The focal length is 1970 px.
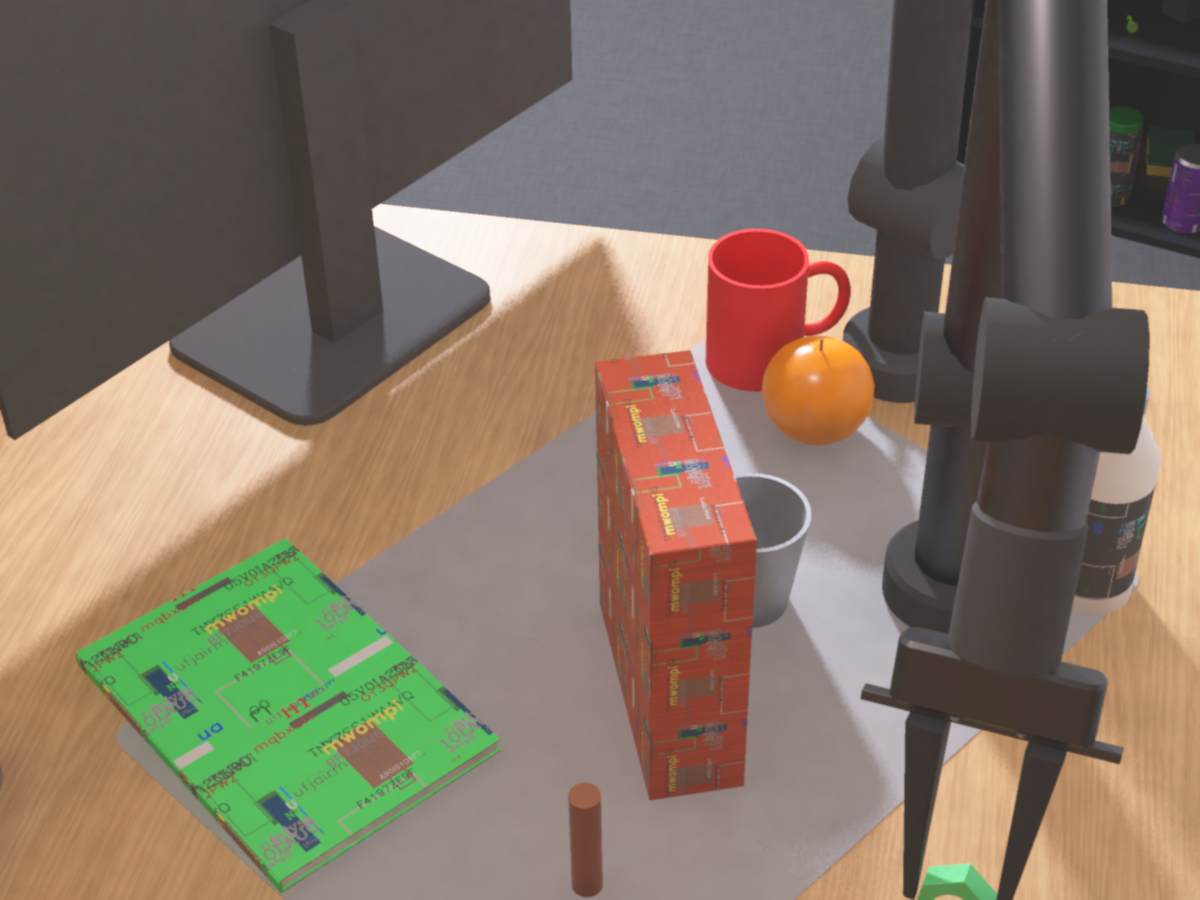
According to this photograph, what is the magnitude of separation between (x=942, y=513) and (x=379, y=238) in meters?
0.60

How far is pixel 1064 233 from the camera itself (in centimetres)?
92.8

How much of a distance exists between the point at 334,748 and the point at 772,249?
52.4 cm

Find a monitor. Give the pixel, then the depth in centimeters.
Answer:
(240, 184), 141.5 centimeters

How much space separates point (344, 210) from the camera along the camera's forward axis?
1.48m

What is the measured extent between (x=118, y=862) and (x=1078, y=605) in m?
0.64

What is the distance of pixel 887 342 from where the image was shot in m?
1.47

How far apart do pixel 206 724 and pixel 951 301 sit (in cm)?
52.9

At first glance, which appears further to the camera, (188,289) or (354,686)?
(188,289)

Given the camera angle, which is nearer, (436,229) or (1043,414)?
(1043,414)

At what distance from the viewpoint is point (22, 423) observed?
134.2 cm

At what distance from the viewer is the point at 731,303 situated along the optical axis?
1.45 meters

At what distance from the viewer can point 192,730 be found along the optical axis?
123.8cm

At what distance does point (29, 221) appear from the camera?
50.12 inches

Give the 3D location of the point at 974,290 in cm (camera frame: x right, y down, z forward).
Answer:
(21.5, -9.1, 113.2)

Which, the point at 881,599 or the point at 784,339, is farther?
the point at 784,339

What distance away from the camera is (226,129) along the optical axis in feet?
4.53

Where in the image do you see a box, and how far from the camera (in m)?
(674,573), 1.079 m

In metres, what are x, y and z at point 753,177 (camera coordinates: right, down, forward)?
(0.244, -0.433, 3.136)
